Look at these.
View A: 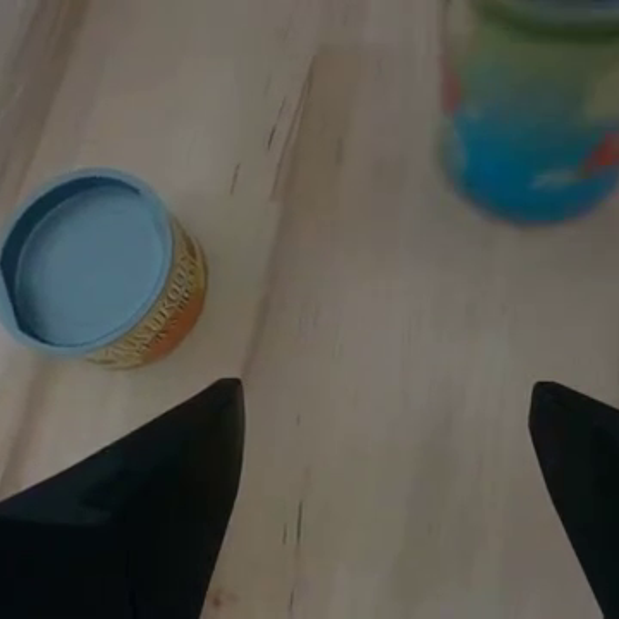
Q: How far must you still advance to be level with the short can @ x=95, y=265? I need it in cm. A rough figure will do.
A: 8 centimeters.
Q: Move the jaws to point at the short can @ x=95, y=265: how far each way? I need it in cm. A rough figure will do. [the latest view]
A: Left 9 centimeters, up 1 centimeter.
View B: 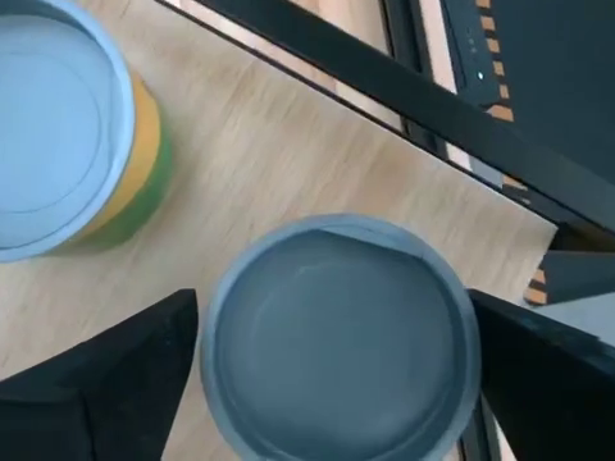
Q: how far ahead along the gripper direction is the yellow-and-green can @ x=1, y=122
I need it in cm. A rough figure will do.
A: 1 centimeter.
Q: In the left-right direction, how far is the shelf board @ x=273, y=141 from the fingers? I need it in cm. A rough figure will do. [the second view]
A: Left 2 centimeters.
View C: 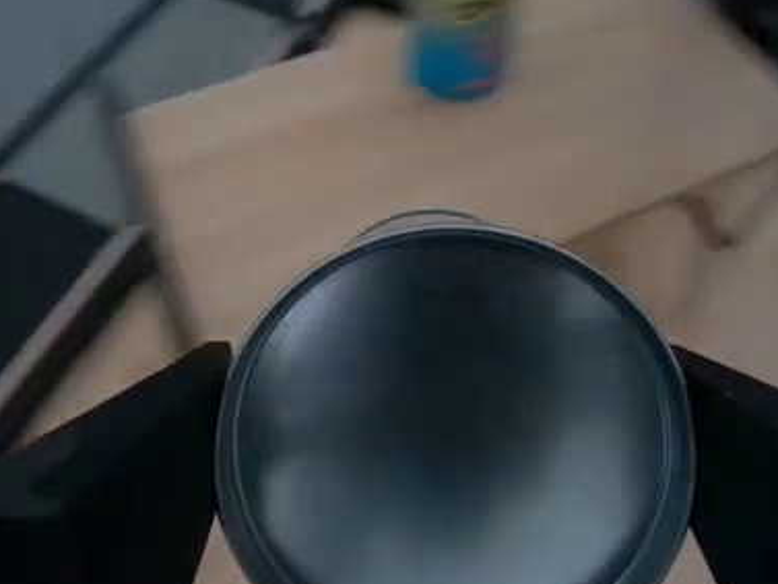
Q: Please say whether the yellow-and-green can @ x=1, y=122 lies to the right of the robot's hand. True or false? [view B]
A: False.
